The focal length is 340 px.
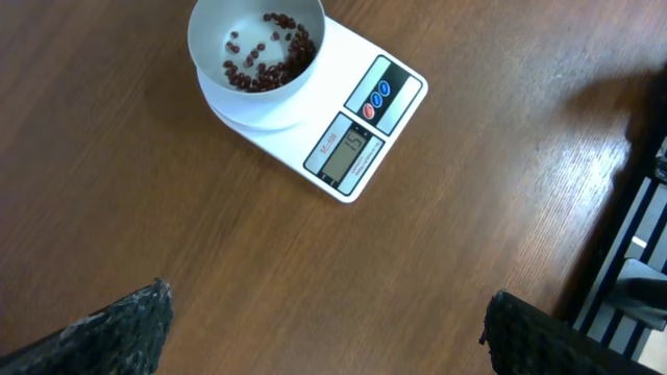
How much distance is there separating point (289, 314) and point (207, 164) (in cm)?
17.7

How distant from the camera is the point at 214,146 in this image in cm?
36.2

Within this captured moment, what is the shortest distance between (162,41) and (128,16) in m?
0.056

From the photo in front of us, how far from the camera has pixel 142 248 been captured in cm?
34.9

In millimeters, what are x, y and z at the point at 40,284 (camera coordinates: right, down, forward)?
(-307, 101, 349)

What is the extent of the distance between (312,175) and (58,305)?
0.294 m

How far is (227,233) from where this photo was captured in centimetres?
34.7

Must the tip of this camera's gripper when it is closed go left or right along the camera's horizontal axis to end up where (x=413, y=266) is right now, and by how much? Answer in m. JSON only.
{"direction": "right", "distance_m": 0.078}

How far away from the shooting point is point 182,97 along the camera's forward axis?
0.373 metres

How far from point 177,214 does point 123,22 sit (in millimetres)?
240

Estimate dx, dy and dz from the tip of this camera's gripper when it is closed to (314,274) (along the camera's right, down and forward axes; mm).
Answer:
(-19, 52, 241)

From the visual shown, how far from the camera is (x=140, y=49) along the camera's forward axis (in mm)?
386

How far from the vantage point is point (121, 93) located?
1.241ft

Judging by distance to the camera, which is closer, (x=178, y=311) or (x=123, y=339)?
(x=123, y=339)

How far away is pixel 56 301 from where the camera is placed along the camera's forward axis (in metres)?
0.345

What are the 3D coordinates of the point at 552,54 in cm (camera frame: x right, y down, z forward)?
(23.5, -14.4, 36.0)

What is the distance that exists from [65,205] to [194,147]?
0.153m

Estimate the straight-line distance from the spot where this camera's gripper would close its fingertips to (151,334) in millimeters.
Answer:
47

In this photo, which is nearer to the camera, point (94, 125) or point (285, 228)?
point (285, 228)

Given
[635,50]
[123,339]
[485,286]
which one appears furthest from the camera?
[635,50]

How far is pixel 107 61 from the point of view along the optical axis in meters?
0.385

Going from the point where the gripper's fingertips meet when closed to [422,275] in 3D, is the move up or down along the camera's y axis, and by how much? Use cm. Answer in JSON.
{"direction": "down", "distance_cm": 5.2}

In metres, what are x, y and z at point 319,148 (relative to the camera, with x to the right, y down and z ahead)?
(-0.015, -0.039, 0.333)

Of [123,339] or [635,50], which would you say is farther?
[635,50]

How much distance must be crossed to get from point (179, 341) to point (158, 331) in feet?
0.947

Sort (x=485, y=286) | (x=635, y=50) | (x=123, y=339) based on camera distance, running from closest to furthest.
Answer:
1. (x=123, y=339)
2. (x=485, y=286)
3. (x=635, y=50)

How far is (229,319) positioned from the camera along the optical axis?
333 mm
